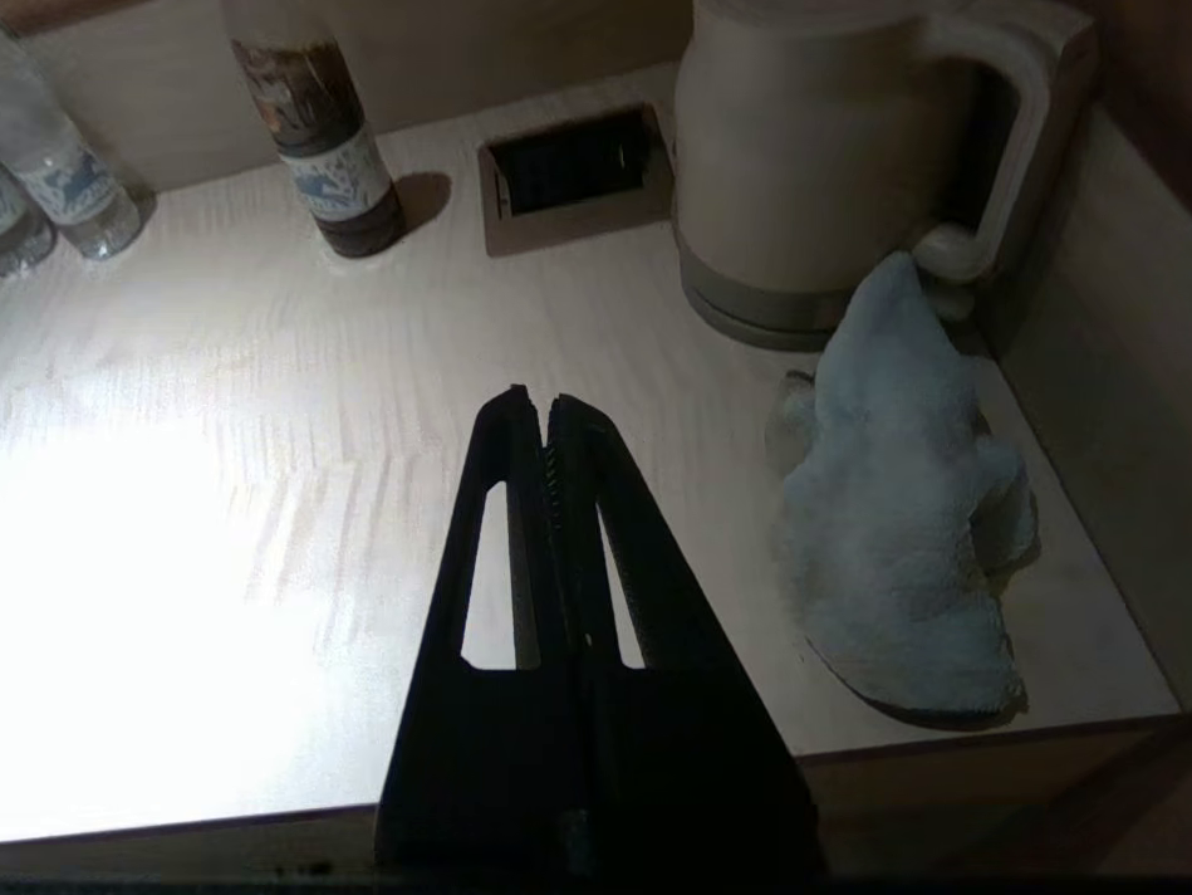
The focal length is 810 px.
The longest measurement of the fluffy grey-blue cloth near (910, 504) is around 20.9cm.
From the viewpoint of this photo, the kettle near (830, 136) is 35.1cm away.
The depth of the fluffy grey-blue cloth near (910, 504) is 33.0cm.
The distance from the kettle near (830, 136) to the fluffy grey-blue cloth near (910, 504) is 16.3cm.
